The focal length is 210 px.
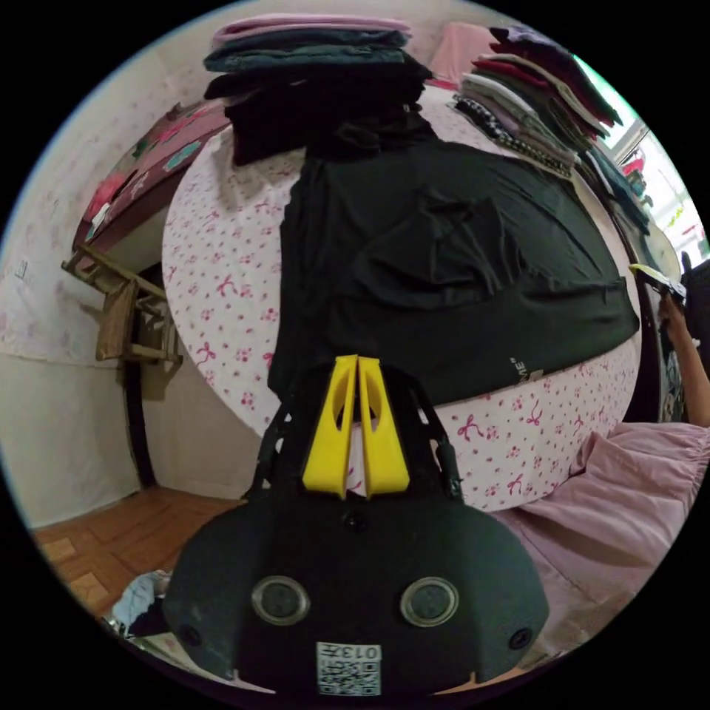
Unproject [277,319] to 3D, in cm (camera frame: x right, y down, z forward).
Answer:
(-9.4, -4.8, 23.6)

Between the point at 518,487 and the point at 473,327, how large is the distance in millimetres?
245

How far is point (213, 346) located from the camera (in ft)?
0.76

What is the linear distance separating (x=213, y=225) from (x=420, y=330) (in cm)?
36.6

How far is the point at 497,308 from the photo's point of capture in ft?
0.75

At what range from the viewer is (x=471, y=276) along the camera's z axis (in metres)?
0.23

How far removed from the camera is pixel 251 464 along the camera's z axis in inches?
41.22

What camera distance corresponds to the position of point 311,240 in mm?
237

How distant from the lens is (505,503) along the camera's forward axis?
210 millimetres

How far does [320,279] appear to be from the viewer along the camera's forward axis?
234mm

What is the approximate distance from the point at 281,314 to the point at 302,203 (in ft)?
0.56

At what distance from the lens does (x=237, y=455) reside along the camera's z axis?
1.06 meters

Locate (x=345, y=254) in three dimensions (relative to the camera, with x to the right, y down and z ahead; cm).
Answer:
(-1.5, -13.1, 23.8)

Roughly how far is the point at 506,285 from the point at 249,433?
1275mm

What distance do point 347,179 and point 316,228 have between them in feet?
0.38

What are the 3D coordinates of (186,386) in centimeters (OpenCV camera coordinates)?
(-114.1, 17.8, 111.1)

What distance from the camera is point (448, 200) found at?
0.827 feet

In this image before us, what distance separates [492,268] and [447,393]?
185mm
